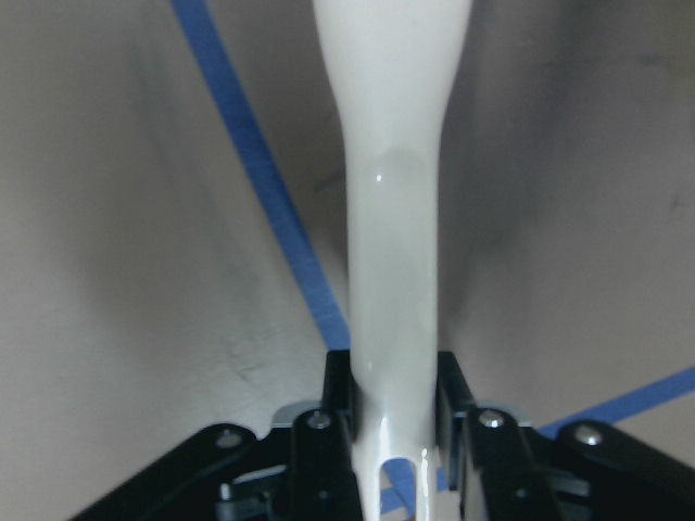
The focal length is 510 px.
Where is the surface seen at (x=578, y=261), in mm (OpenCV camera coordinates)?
(78, 1, 178)

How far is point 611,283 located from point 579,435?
0.09 meters

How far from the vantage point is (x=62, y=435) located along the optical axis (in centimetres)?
18.8

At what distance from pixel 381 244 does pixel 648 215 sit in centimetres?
10.3

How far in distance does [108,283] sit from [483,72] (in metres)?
0.15

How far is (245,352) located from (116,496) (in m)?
0.09

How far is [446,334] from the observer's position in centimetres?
18.2

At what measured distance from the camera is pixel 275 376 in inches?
7.26

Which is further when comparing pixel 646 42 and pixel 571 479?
pixel 646 42

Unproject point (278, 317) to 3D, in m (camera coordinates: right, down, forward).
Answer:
(-0.028, 0.021, 0.180)

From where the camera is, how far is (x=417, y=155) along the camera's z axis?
13.1 centimetres

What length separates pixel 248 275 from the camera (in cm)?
17.7

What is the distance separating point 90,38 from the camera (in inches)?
6.32

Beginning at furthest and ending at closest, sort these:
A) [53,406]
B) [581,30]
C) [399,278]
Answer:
[53,406], [581,30], [399,278]

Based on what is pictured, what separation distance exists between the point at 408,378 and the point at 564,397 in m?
0.08

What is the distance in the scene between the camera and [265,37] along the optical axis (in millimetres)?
161

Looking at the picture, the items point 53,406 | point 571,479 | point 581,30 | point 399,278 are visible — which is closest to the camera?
point 571,479

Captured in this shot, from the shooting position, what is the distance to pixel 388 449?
0.14 metres

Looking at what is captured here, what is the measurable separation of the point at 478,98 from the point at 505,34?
0.84 inches

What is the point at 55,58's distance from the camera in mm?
161

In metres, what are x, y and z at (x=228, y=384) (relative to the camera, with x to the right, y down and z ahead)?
(-0.046, 0.046, 0.185)

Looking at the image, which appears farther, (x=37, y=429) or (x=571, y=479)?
(x=37, y=429)

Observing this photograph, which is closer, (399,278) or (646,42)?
(399,278)
